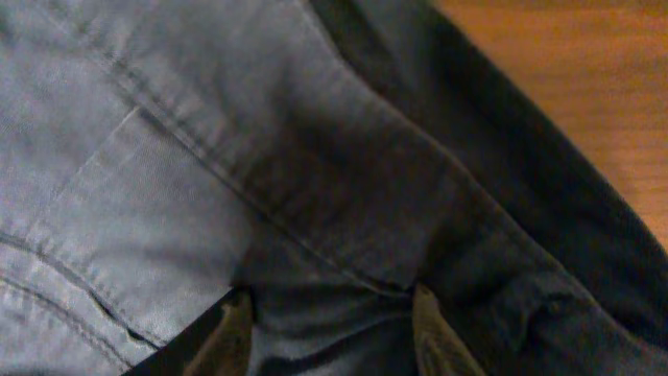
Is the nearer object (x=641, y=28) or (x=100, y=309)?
(x=641, y=28)

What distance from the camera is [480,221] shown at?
0.321ft

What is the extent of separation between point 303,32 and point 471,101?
52 mm

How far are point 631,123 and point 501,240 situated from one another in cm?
4.9

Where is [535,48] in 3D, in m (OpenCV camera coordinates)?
(0.057, -0.038, 0.093)

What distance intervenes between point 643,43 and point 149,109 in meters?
0.141

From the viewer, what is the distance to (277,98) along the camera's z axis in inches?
3.93

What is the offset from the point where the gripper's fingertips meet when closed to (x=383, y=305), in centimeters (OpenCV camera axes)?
(1.6, 0.1, 0.8)

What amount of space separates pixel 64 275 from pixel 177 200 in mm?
49

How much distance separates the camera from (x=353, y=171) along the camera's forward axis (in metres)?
0.101

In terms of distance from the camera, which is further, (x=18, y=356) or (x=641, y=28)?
(x=18, y=356)

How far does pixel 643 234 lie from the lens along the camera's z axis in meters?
0.093

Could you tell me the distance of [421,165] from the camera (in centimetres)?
9.8

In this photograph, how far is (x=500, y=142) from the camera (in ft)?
0.319

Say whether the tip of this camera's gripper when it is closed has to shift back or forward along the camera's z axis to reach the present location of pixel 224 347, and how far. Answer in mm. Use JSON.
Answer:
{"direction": "back", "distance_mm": 23}

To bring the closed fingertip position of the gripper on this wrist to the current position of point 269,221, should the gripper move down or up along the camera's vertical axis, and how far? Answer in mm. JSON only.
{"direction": "up", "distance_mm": 24}

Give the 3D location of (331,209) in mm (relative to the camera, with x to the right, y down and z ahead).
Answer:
(0, 7, 101)

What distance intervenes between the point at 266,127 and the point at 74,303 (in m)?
0.088

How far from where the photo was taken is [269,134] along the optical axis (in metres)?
0.101

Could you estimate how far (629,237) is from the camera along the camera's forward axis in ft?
0.308

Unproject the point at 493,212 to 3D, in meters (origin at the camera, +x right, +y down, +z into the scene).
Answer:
(0.047, 0.007, 0.098)

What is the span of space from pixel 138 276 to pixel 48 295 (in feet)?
0.109

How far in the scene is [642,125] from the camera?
0.094 meters

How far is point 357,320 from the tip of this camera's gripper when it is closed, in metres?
0.014
